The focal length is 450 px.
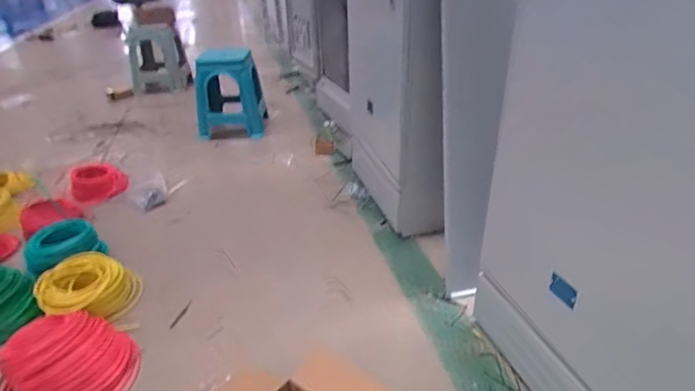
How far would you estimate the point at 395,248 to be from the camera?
61.16 inches

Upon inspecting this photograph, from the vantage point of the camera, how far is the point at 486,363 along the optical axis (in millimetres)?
1173

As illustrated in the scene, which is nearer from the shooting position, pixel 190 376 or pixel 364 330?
pixel 190 376

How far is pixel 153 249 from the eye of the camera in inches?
62.88

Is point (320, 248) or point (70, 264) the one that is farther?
point (320, 248)

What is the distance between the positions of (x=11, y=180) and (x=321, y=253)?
49.34 inches

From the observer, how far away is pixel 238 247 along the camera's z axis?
167.0cm

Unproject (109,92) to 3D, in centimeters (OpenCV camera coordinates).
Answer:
(-132.8, -57.7, 252.0)

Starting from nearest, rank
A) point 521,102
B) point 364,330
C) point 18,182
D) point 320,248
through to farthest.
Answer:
point 521,102 < point 364,330 < point 320,248 < point 18,182

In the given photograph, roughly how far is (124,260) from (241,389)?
2.581 ft

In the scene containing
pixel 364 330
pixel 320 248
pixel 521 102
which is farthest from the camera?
pixel 320 248

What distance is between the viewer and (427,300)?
1360mm

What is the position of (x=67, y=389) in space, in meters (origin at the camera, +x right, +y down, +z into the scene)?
(-0.661, 0.460, 1.066)

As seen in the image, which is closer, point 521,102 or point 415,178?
point 521,102

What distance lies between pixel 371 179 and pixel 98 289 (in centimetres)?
110.0

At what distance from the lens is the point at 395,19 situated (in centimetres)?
130.7

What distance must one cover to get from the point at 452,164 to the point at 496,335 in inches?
19.57

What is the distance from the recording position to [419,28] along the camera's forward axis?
1309 millimetres

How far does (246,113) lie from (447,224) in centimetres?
148.1

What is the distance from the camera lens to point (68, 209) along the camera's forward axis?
169.4 cm

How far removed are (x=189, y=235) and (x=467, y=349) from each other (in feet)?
3.464

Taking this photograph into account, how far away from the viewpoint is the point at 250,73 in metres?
2.253

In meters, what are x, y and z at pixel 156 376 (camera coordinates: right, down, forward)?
(-0.492, 0.468, 1.165)
